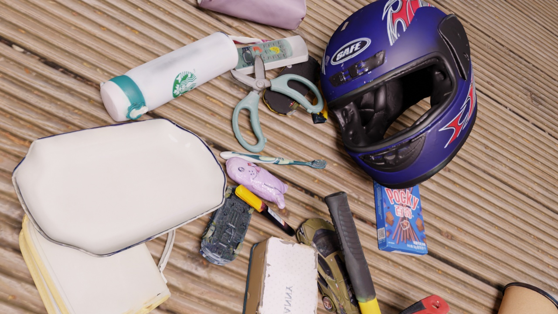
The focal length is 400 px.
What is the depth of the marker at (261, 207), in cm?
58.9
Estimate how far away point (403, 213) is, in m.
0.699
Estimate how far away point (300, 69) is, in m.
0.708
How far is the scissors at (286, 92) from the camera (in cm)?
67.3
